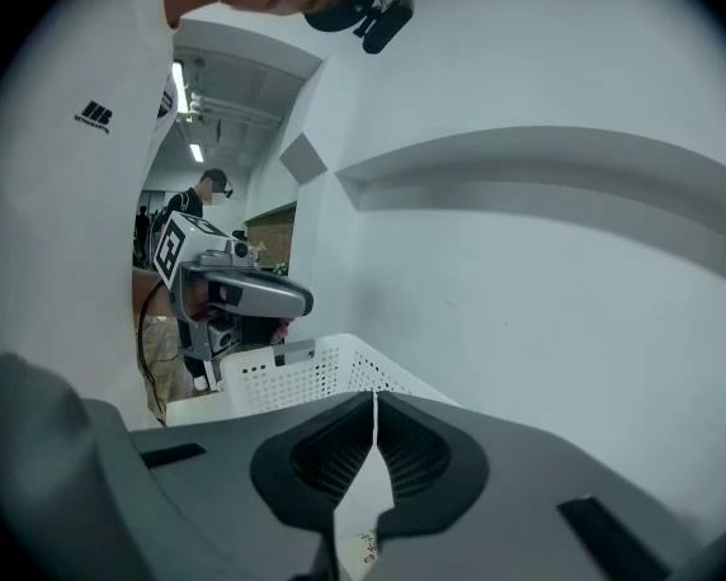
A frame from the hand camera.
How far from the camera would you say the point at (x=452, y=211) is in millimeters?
About 555 mm
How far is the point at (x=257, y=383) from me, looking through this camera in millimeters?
About 306 mm
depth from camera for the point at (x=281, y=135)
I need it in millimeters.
About 1895 mm
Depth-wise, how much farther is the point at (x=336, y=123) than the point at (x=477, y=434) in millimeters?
About 663 mm
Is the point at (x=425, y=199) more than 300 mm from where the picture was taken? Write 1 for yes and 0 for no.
1
